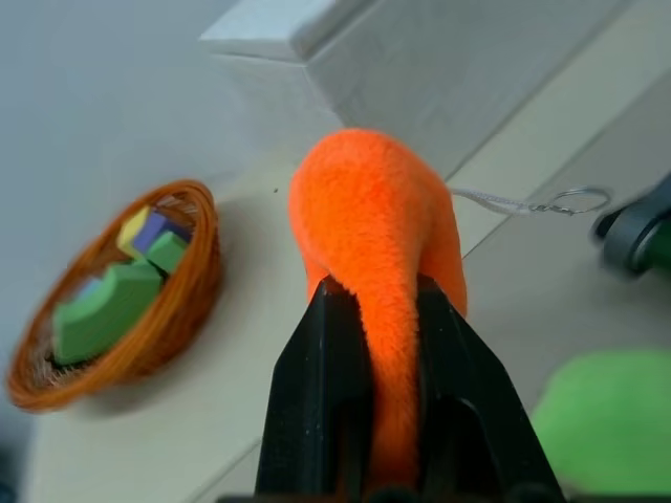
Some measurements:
Between pixel (157,326) and pixel (559,380), the nearer to the camera turns out to be pixel (559,380).
Between pixel (408,18) and pixel (582,413), the nearer to the camera turns out to be pixel (582,413).
Between pixel (453,331) and pixel (280,109), the nearer to the camera turns out to be pixel (453,331).
In the real scene, pixel (157,326) and pixel (559,380) are separated by 29.7 cm, point to point.
Seen from the camera, pixel (334,118) lies at a depth of 29.4 cm.
